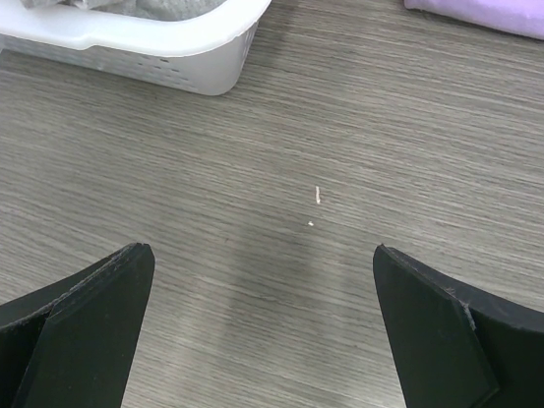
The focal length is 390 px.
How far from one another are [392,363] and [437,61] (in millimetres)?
184

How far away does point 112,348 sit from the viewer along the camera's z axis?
0.111 meters

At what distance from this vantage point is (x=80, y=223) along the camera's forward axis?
0.764 feet

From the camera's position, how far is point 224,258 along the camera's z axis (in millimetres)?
220

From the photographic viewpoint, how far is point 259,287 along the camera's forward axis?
214mm

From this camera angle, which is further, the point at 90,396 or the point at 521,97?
the point at 521,97

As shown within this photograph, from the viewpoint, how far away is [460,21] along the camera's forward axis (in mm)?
250

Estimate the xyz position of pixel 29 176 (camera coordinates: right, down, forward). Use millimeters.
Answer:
(-155, -18, 244)

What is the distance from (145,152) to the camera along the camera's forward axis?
24.2 centimetres

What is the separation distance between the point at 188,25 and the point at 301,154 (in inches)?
4.36

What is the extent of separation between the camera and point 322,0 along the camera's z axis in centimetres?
26.3

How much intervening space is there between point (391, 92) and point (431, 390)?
187 mm

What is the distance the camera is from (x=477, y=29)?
9.75 inches

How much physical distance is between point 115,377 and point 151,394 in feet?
0.343

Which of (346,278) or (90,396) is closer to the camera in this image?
(90,396)

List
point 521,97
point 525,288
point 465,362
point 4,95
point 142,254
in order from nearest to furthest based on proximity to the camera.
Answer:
point 465,362
point 142,254
point 525,288
point 521,97
point 4,95

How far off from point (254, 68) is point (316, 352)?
0.584ft

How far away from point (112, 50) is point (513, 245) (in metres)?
0.236

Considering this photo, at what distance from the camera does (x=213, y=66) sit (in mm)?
195

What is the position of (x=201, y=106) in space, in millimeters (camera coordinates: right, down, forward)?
(-45, -62, 248)

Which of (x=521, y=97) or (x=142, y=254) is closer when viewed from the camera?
(x=142, y=254)

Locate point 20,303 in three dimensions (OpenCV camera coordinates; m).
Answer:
(-0.058, 0.023, 0.087)

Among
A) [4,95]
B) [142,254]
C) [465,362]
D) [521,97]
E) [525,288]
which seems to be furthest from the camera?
[4,95]
